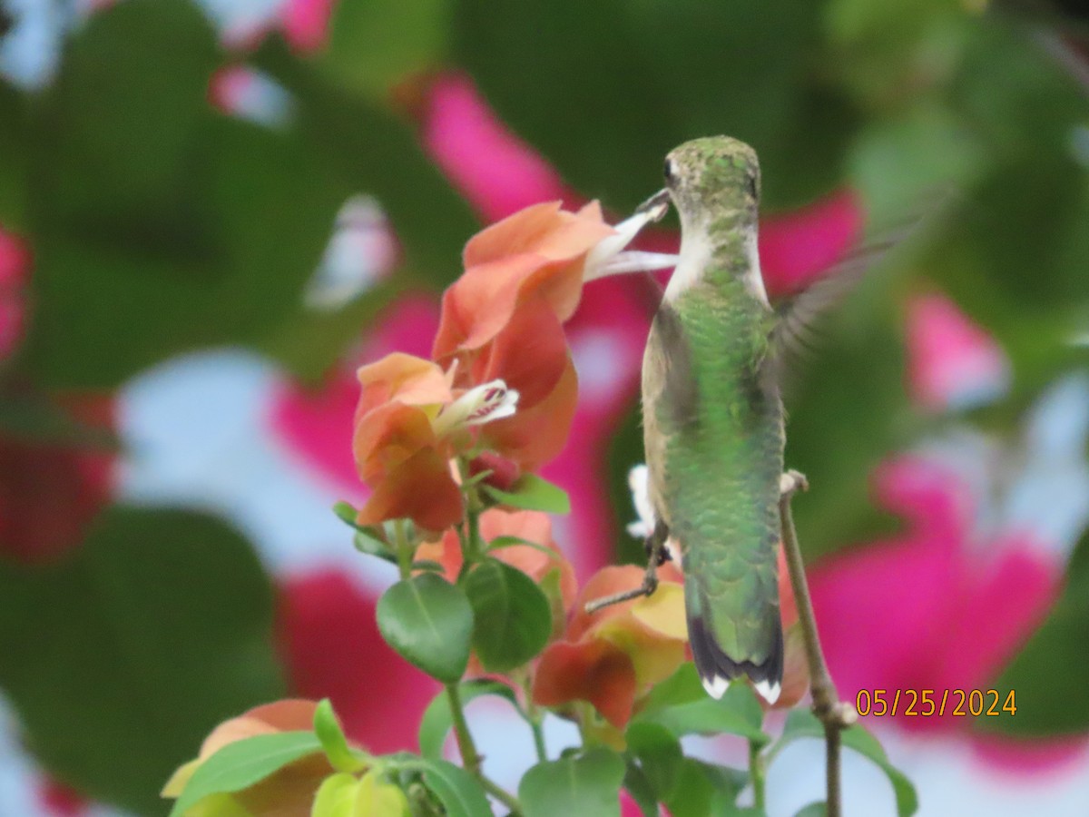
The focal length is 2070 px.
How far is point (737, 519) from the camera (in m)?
0.304
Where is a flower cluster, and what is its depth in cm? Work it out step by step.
Pixel: (484, 369)
Edges: (376, 523), (594, 206)
Span in pixels = √((594 - 376)² + (523 - 206)²) = 385 px
Real span ≈ 5.2 cm
Distance from the camera = focal length · real span / span in pixels = 2070 · 5.2 / 385 = 28.0 cm
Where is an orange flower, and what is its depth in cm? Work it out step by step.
Pixel: (528, 317)
Edges: (497, 450), (554, 201)
Span in pixels = √((554 - 497)² + (450 - 201)²) = 255 px
Real span ≈ 3.5 cm
Distance from the camera = focal length · real span / span in pixels = 2070 · 3.5 / 255 = 28.4 cm
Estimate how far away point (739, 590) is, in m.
0.286
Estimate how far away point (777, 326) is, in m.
0.307
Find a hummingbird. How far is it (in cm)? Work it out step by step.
Pixel: (717, 419)
Edges: (703, 141), (721, 693)
Span in pixels = √((721 - 703)² + (693 - 141)²) = 552 px
Real span ≈ 8.1 cm
Distance from the camera = focal length · real span / span in pixels = 2070 · 8.1 / 552 = 30.4 cm
